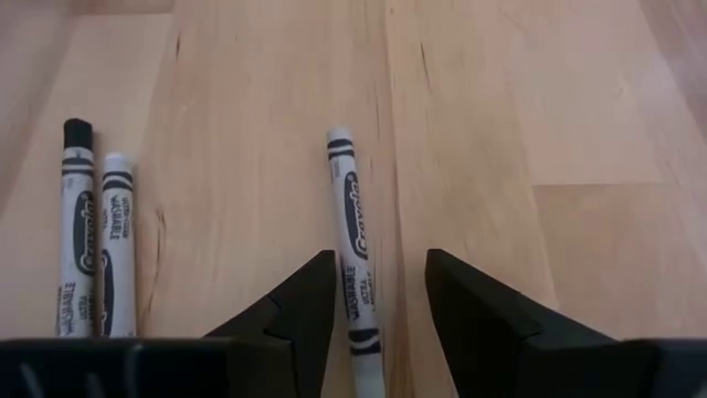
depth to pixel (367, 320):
10.0cm.
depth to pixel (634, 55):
14.1cm.
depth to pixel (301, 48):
14.4cm.
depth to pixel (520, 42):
14.4cm.
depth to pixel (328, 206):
11.8cm.
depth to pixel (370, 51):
14.3cm.
